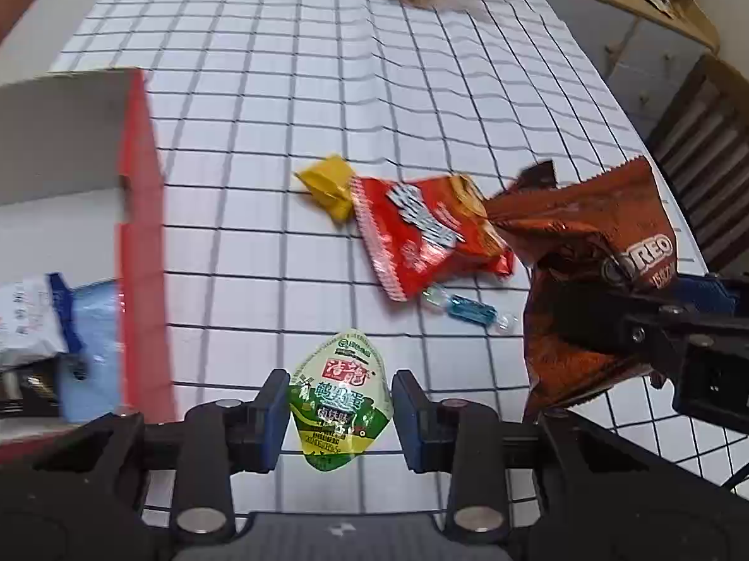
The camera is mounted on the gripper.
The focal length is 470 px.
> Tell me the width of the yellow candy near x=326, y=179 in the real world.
I'd estimate 3.6 centimeters.
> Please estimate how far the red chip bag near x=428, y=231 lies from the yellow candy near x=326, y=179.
8.4 centimeters or so.
